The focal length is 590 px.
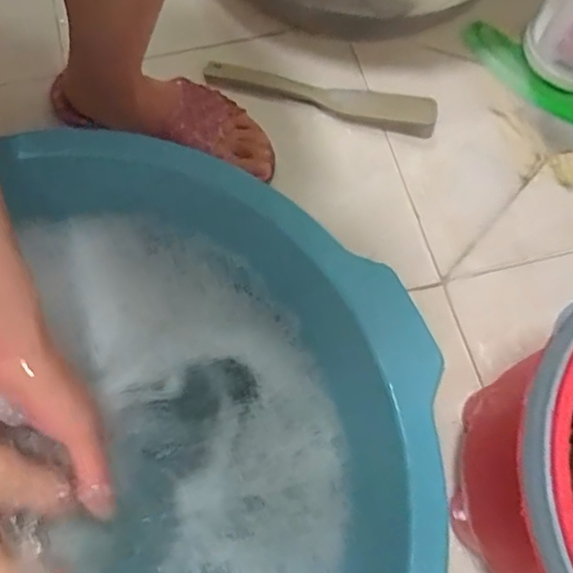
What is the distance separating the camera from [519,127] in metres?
0.63

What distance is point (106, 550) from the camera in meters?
0.35

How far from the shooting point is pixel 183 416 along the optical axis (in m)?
0.39

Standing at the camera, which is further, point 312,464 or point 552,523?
point 312,464

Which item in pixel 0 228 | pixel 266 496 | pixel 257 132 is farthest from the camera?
pixel 257 132

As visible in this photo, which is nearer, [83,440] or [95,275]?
[83,440]

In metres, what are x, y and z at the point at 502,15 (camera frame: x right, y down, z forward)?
(0.268, -0.341, 0.758)

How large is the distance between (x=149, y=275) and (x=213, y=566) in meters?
0.19

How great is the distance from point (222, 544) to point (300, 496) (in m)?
0.06

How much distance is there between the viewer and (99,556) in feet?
1.15

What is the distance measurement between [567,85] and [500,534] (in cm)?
44.2

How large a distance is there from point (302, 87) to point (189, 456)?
39.6 centimetres

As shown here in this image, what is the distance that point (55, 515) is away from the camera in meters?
0.33

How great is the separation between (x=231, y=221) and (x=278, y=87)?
0.971 feet

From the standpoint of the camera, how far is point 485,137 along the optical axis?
0.62 meters

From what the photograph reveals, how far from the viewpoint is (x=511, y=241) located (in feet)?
1.91

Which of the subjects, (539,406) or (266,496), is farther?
(266,496)

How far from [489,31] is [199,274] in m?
0.45

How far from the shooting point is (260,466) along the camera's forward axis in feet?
1.27

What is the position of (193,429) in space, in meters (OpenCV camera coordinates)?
(-0.061, 0.092, 0.388)

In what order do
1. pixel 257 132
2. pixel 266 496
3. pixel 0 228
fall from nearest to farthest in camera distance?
pixel 0 228 < pixel 266 496 < pixel 257 132

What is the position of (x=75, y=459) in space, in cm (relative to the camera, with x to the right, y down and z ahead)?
(-11.7, 9.5, 32.5)

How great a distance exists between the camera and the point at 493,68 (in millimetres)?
640
